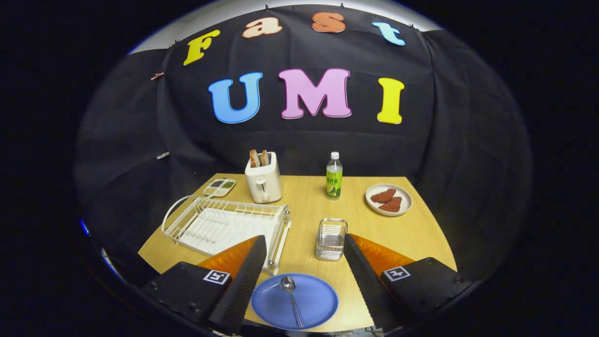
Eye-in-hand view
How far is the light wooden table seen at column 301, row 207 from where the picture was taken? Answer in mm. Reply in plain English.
Somewhere near 572 millimetres.
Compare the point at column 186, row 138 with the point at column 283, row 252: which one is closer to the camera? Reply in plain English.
The point at column 283, row 252 is closer.
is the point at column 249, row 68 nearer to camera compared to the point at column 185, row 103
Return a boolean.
True
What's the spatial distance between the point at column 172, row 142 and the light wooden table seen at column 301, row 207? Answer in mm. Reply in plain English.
Straight line: 990 millimetres.
